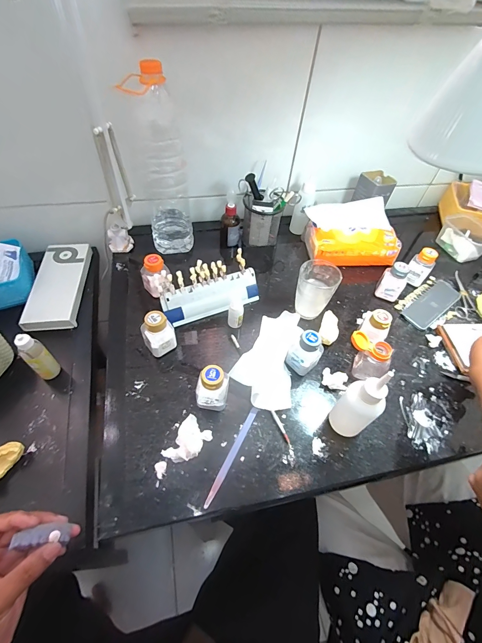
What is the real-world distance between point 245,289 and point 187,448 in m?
0.283

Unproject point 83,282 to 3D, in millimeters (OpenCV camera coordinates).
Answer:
(-329, -81, 632)

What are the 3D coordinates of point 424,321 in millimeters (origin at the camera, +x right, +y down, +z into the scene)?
(338, 0, 558)

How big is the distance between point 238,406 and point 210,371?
84 millimetres

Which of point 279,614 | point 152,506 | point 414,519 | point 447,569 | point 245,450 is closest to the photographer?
point 152,506

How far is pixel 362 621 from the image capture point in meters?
0.495

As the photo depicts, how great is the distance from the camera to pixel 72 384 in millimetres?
514

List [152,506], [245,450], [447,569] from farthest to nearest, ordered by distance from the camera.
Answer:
[447,569] → [245,450] → [152,506]

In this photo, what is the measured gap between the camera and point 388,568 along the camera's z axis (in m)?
0.535

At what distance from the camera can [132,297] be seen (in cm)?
55.0

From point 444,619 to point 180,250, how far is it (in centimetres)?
76.6

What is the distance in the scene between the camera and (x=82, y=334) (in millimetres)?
578

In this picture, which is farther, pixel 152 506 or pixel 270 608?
pixel 270 608

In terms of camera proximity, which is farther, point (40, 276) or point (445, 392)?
point (40, 276)

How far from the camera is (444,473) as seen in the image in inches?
24.25

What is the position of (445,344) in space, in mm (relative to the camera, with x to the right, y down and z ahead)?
(354, 39, 523)

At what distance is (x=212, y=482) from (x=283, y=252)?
57.8cm

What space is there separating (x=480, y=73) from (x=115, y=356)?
1.737 ft

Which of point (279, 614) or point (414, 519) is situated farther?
point (414, 519)

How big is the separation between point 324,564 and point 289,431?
0.332 metres

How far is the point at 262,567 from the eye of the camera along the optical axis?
0.494 meters

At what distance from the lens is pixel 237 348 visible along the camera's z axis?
0.498 m

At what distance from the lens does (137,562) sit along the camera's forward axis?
35.37 inches
